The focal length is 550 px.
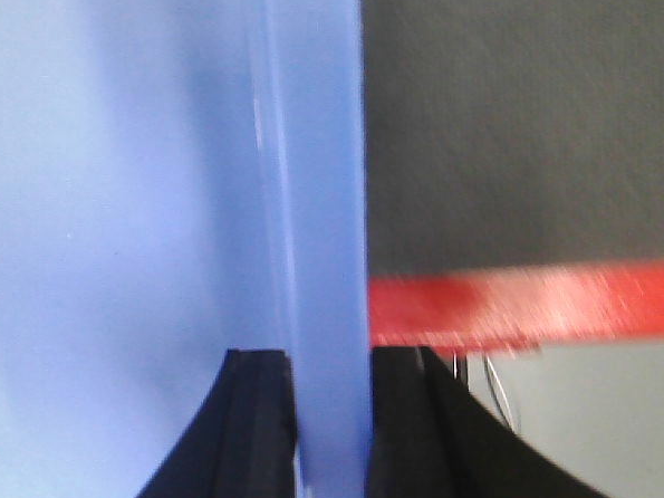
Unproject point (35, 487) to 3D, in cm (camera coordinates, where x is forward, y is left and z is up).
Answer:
(17.1, 9.1, -7.3)

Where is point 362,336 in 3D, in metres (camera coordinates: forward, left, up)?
(0.094, -0.005, -0.015)

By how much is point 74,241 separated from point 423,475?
108mm

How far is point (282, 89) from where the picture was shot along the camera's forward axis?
84 millimetres

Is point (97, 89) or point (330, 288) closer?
point (330, 288)

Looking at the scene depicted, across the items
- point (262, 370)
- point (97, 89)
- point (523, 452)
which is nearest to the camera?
point (523, 452)

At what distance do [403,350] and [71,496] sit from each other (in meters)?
0.13

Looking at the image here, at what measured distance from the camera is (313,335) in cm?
9.5

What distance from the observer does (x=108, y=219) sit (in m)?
0.14

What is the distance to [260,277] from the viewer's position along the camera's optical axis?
158 millimetres

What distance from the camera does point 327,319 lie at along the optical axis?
0.10 meters

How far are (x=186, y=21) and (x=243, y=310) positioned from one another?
0.08 m

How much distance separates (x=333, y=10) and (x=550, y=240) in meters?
0.16

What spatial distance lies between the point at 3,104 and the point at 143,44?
0.134ft

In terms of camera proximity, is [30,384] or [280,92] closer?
[280,92]

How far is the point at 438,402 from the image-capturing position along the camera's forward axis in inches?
3.69

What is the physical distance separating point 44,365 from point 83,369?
1.1cm

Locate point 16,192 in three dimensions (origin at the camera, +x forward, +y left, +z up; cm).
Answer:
(14.2, 8.2, 1.5)

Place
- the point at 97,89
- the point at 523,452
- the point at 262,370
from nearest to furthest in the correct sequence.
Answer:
1. the point at 523,452
2. the point at 262,370
3. the point at 97,89

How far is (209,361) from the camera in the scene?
0.515ft

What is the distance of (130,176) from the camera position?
13.9cm

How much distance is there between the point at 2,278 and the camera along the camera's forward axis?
0.15m
